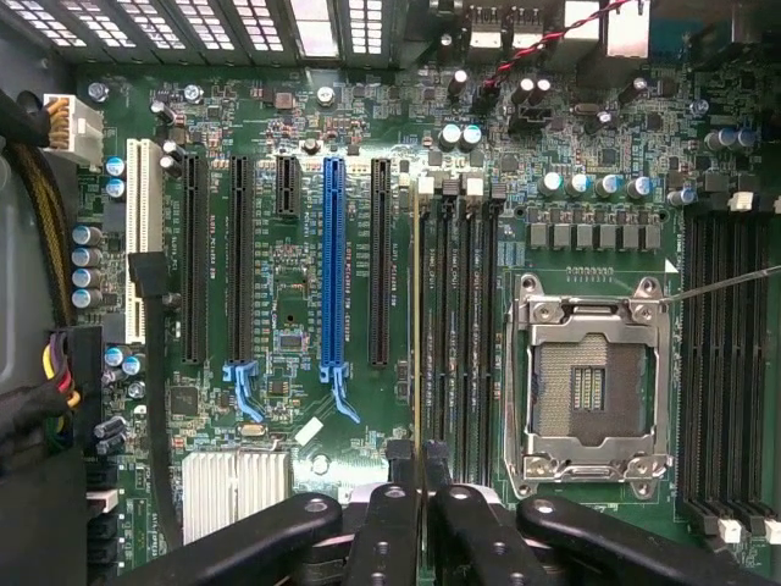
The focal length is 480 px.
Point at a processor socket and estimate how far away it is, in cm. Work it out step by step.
Location: (590, 421)
Edges: (587, 480), (589, 297)
Span in pixels = sqrt((589 - 587)**2 + (480 - 297)**2) = 183 px
Physical span ~ 8.3 cm
Depth = focal length * physical span / span in pixels = 480 * 8.3 / 183 = 21.8 cm
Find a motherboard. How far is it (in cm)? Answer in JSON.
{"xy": [408, 261], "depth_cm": 21.7}
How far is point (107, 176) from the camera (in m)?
0.21
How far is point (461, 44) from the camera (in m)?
0.21
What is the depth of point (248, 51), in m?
0.20
